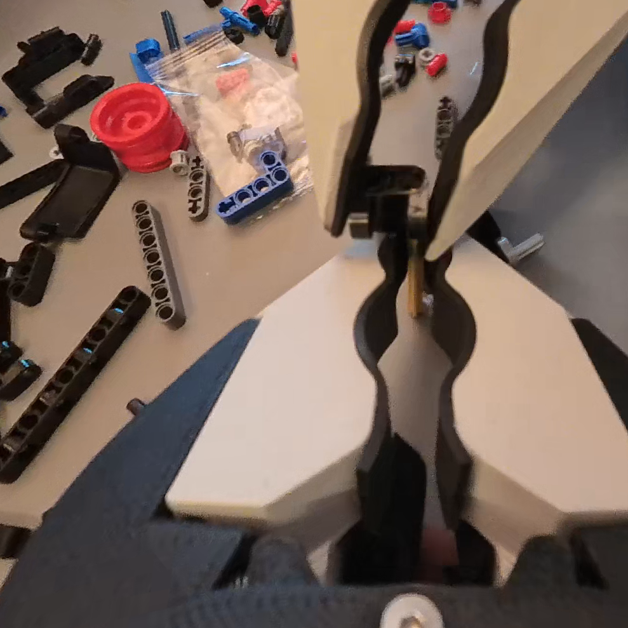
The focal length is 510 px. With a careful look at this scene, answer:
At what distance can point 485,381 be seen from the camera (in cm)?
7.9

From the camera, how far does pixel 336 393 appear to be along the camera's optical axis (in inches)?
3.22

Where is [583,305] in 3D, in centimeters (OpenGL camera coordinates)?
(9.2, 0.3, -15.7)

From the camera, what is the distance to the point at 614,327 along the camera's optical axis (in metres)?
0.152

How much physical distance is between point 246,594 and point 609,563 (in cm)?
4.0

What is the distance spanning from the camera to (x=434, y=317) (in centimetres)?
10.3

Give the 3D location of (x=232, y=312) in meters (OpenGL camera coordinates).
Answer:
(-0.026, 0.002, -0.193)

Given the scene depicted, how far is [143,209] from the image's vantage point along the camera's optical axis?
21.6 centimetres

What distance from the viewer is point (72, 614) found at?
0.206ft

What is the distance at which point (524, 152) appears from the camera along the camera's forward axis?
0.309 ft

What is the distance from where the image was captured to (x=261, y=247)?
0.200 m

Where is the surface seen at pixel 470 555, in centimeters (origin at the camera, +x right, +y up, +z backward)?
(4.5, -6.6, -14.1)

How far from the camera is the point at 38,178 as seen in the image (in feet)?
0.778
